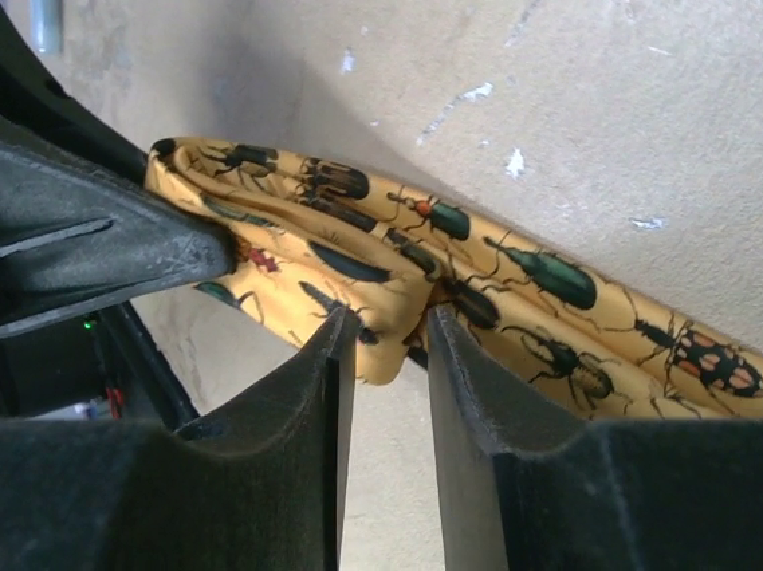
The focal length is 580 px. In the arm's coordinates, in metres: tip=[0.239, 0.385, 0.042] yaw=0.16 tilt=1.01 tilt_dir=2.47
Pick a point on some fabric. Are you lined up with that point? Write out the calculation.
Fabric: at (351, 241)
Spot straight below the gripper: (390, 318)
Error right in the image ≈ -0.018 m
Error up in the image ≈ 0.017 m
Image right, in the arm's axes = (cos(yaw), sin(yaw)) = (cos(0.16), sin(0.16)) = (0.987, 0.159)
Image up, in the arm's axes = (-sin(yaw), cos(yaw)) = (-0.159, 0.987)
Move = error right × image right + error up × image up = -0.018 × (0.987, 0.159) + 0.017 × (-0.159, 0.987) = (-0.020, 0.014) m
Goal = tip + move = (0.239, 0.385) + (-0.020, 0.014) = (0.219, 0.399) m
Distance to move = √((-0.020)² + 0.014²) = 0.024 m
Lined up (within 0.02 m)? 0.024 ≥ 0.02, so no
